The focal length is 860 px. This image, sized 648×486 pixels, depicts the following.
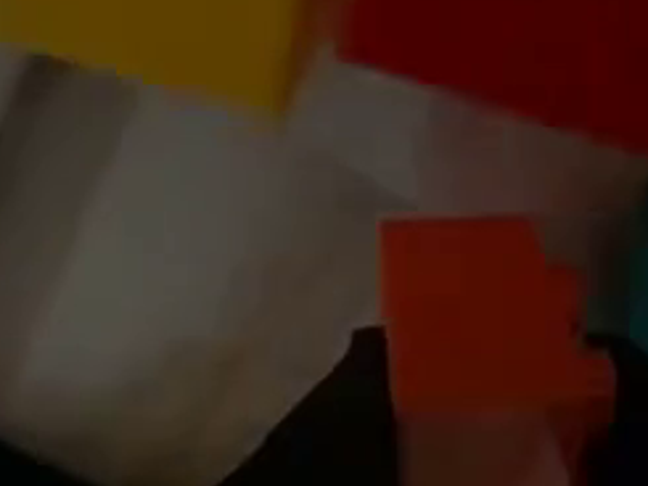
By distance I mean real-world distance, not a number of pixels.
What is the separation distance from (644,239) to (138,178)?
0.074 m

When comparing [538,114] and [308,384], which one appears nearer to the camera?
[538,114]

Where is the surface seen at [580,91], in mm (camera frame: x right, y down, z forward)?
(23, -14, 75)

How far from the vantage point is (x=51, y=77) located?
0.410 ft

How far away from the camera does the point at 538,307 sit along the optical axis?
0.090 metres

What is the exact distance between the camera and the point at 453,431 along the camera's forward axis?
0.082 meters

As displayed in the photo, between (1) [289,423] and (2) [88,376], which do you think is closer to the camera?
(1) [289,423]

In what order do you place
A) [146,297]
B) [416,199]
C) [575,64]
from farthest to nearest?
[146,297] > [416,199] > [575,64]

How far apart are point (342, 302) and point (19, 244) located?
55mm

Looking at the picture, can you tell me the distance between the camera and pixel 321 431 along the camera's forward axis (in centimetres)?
7.7

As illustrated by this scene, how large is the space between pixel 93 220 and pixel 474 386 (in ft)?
0.259

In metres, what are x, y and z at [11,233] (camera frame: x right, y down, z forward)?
(-0.050, -0.002, 0.147)

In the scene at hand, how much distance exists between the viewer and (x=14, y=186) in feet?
0.459

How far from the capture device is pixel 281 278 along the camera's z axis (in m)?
0.138

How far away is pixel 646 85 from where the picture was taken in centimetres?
7.3

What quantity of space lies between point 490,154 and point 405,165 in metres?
0.012

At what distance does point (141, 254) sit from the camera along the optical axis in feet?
0.467

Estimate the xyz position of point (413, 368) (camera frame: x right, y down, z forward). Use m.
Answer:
(0.009, 0.012, 0.085)

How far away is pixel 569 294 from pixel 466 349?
0.046 ft

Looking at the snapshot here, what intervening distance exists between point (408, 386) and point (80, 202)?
0.075m

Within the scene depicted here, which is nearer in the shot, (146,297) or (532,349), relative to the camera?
(532,349)

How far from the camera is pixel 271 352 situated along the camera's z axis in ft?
0.488

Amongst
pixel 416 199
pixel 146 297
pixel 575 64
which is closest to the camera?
pixel 575 64
